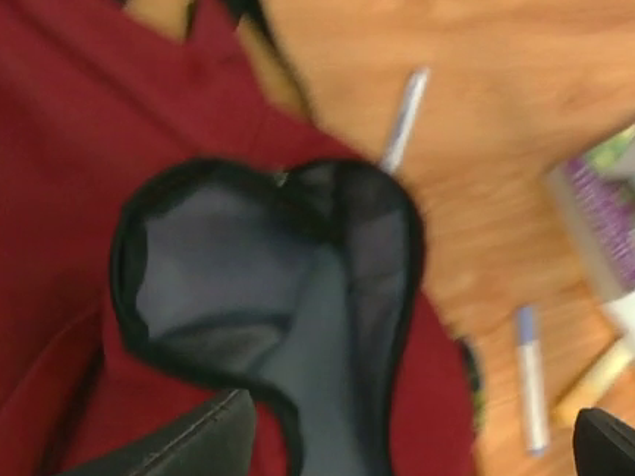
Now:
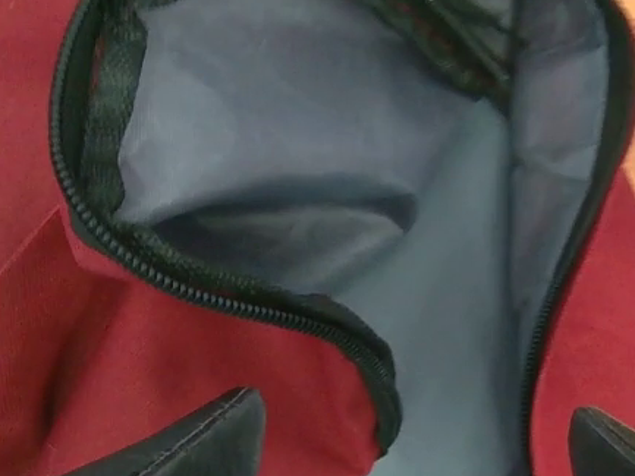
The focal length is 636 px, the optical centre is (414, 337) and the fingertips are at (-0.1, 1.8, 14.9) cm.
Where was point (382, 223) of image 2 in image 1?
[266, 335]
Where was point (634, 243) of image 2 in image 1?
[435, 334]
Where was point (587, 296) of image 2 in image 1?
[412, 370]
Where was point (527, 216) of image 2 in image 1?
[365, 321]
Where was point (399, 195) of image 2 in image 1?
[282, 314]
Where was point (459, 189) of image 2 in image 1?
[317, 306]
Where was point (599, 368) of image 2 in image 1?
[426, 421]
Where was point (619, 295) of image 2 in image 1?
[431, 368]
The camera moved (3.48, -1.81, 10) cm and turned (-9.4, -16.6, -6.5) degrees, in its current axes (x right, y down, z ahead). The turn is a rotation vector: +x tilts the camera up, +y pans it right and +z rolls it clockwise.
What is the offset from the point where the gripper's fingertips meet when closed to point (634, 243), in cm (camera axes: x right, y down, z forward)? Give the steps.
Same point in image 1: (435, 334)
Lens distortion: small
Corrected for the turn = (435, 334) rotated by (9.4, 16.6, 6.5) degrees = (635, 239)
Disparity in y = 239 - 243 = -4 px, too small to triangulate
Depth by eye ≈ 23.9 cm
Right of the camera = (x - centre x) * depth / focal length = (634 - 414) * 23.9 / 636 = 8.3 cm
Down from the camera = (y - centre y) * depth / focal length = (243 - 337) * 23.9 / 636 = -3.5 cm
From the fingertips = (right, down, depth) - fingertips = (8.3, -3.5, 23.9) - (-0.1, 1.8, 14.9) = (8.4, -5.3, 9.0) cm
Would the fingertips close on that exact spot? no
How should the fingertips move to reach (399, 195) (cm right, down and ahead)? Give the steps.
Same point in image 1: (282, 314)
Lens distortion: small
Corrected for the turn = (282, 314) rotated by (9.4, 16.6, 6.5) degrees = (477, 204)
Disparity in x = 477 - 399 = 78 px
Pixels from centre = 477 - 414 = 63 px
Depth = (focal length * move right - pixels from centre * move ahead) / disparity = (636 * 3.48 - 63 * 10) / 78 = (2213.28 - 630) / 78 = 1583.28 / 78 = 20.3 cm
Right of the camera = (x - centre x) * depth / focal length = (399 - 414) * 20.3 / 636 = -0.5 cm
Down from the camera = (y - centre y) * depth / focal length = (195 - 337) * 20.3 / 636 = -4.5 cm
From the fingertips = (right, down, depth) - fingertips = (-0.5, -4.5, 20.3) - (-0.1, 1.8, 14.9) = (-0.4, -6.3, 5.4) cm
Would the fingertips close on that exact spot? no
